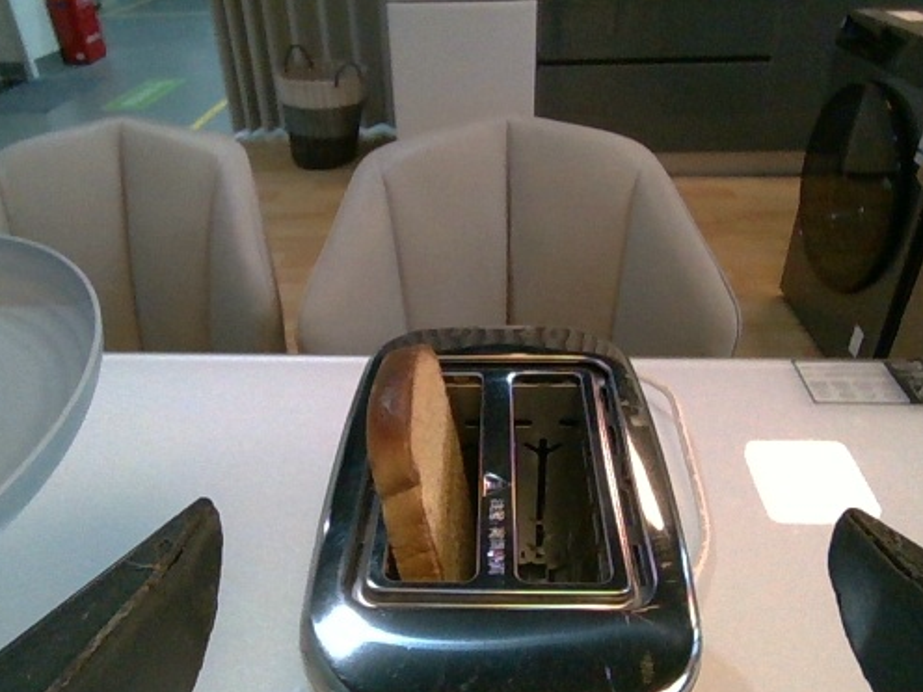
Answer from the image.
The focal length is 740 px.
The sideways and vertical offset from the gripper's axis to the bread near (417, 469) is 2.6 centimetres left and 11.3 centimetres down.
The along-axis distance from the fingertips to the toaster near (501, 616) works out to 11.0 centimetres.
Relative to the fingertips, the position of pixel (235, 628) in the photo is lower.
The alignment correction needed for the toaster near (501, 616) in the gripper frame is 0.6 centimetres right and 14.4 centimetres down.
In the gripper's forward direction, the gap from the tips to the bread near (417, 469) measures 15.7 centimetres.
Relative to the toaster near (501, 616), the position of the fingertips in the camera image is higher.
